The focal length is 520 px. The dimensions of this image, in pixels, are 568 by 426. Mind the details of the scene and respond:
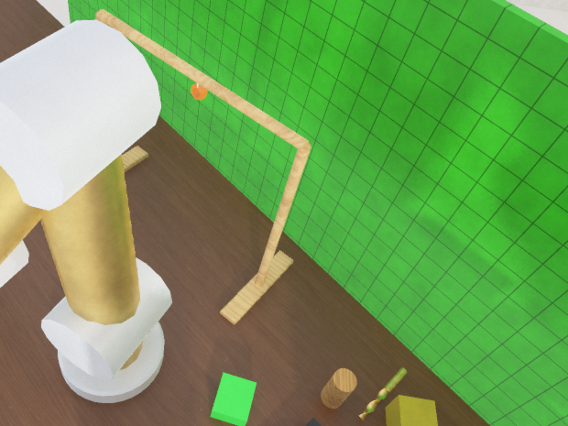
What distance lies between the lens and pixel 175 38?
1196 millimetres

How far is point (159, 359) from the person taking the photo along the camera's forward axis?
709 millimetres

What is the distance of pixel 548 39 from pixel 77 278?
2.022 feet

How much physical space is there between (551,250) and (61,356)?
709 millimetres

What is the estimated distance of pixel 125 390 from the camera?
0.672 m

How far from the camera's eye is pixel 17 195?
0.407m

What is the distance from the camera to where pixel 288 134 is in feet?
1.998

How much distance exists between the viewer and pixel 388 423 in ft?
2.457

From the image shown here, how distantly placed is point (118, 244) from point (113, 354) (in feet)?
0.518

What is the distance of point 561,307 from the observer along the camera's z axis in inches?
32.18

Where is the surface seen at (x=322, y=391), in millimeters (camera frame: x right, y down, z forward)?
(54, 260, 761)

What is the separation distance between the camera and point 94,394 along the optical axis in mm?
662

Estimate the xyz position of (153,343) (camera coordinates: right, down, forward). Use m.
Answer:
(-0.184, 0.182, 0.719)

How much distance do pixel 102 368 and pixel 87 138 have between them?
1.108 feet

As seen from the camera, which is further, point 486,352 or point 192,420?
point 486,352

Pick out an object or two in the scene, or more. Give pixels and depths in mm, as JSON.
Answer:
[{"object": "cylinder", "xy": [338, 387], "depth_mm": 706}, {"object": "block", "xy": [234, 399], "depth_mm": 705}]
